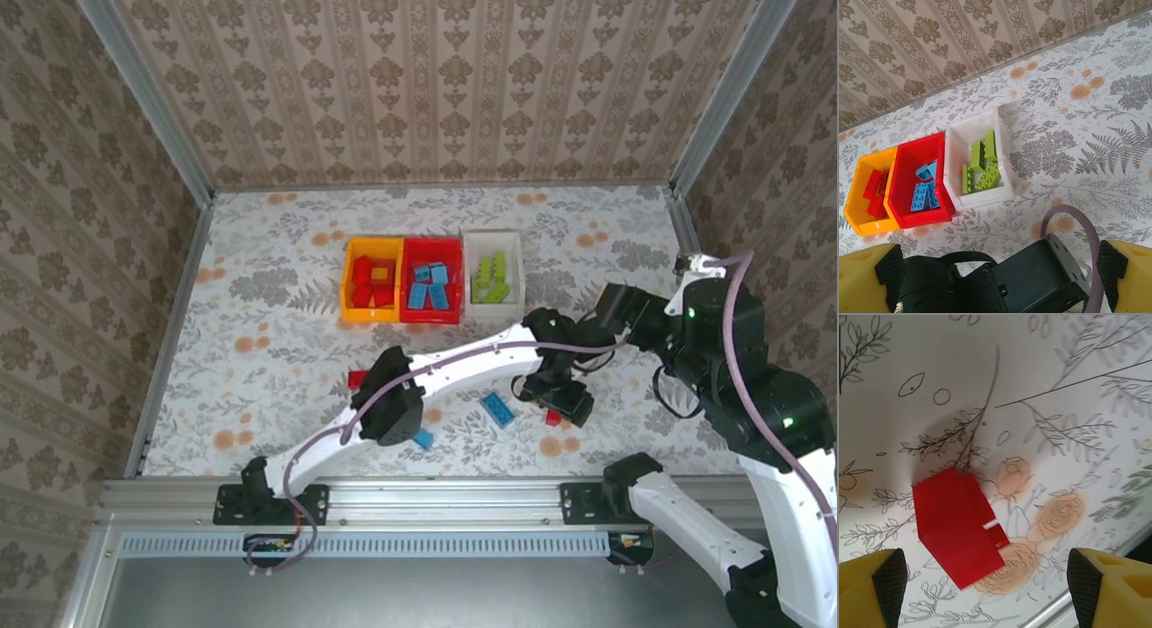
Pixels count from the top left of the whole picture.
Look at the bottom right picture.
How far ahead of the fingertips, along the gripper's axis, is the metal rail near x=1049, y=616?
4.7 centimetres.
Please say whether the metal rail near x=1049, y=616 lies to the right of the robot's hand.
Yes.
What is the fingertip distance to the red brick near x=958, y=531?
1.7 centimetres.
